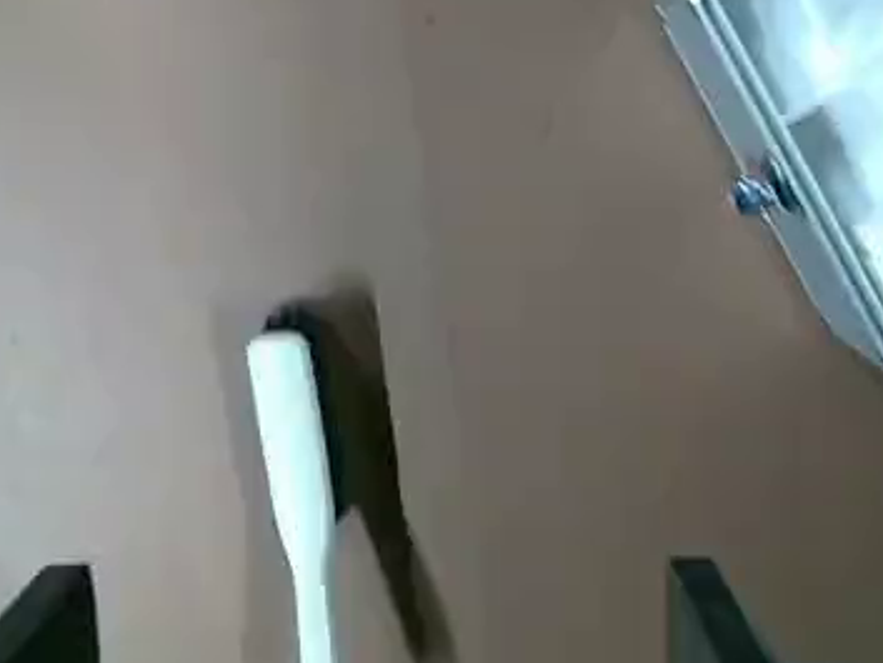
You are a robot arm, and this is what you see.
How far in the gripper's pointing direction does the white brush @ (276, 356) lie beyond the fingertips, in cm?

42.5 centimetres

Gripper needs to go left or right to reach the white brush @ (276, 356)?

left

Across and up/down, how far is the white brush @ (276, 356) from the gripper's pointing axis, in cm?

left: 9.4 centimetres; down: 7.2 centimetres

